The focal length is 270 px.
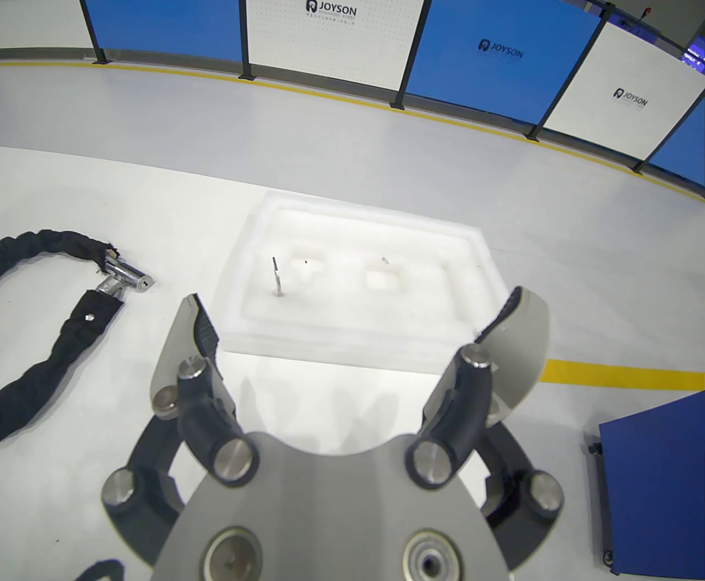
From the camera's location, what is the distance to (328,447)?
216 mm

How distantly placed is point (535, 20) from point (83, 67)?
4137 mm

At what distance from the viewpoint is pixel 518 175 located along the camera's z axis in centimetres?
212.7

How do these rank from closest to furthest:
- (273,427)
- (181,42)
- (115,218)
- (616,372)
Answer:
(273,427)
(115,218)
(616,372)
(181,42)

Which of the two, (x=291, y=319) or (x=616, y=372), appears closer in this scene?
(x=291, y=319)

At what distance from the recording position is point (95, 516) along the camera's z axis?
0.16m

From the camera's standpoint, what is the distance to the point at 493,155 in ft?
7.48

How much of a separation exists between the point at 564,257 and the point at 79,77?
418.6 centimetres

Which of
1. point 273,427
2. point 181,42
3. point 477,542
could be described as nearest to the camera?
point 477,542

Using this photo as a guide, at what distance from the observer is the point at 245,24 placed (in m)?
2.14

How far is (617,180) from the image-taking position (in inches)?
95.75

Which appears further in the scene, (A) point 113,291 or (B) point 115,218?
(B) point 115,218

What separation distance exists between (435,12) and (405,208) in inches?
70.42

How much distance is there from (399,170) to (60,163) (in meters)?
1.81

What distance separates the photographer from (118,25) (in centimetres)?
218.9

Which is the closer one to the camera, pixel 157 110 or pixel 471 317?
pixel 471 317

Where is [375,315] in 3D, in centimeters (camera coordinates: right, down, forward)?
(3.4, 3.5, 26.2)

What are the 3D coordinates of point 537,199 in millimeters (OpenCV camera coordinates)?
(1514, -617, 1923)

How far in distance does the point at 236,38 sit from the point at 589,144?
3765 mm

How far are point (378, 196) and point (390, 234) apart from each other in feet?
4.56

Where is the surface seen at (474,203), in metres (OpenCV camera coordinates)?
(0.912, -0.526, 1.757)

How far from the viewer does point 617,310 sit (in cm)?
132.5

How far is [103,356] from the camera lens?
0.23 metres
